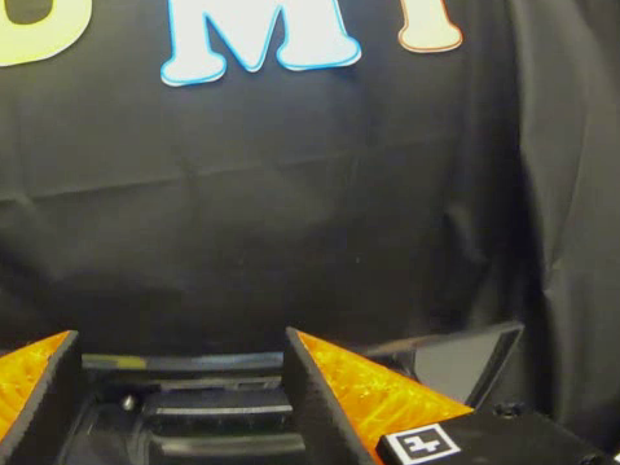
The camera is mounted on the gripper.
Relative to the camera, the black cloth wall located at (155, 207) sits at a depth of 28 in.
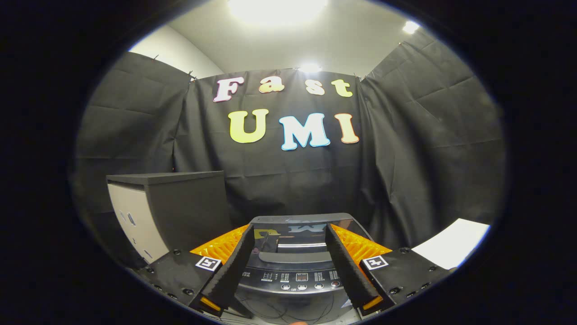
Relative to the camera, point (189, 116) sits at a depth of 37 in.
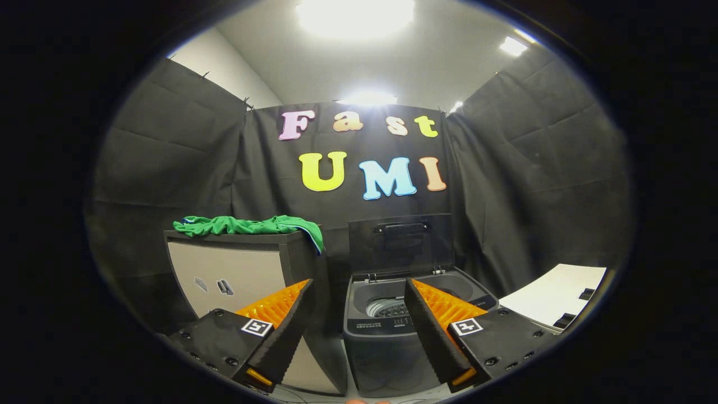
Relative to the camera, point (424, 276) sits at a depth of 21 in.
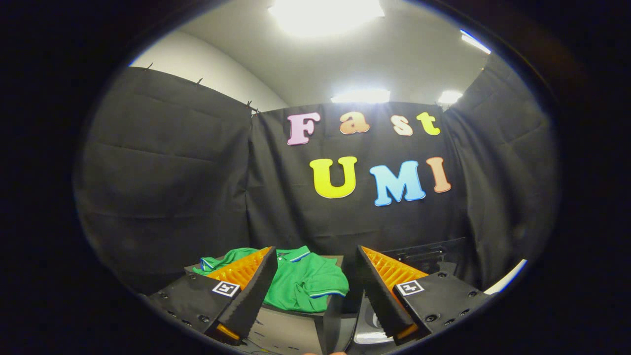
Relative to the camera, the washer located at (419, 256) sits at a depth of 15 in.
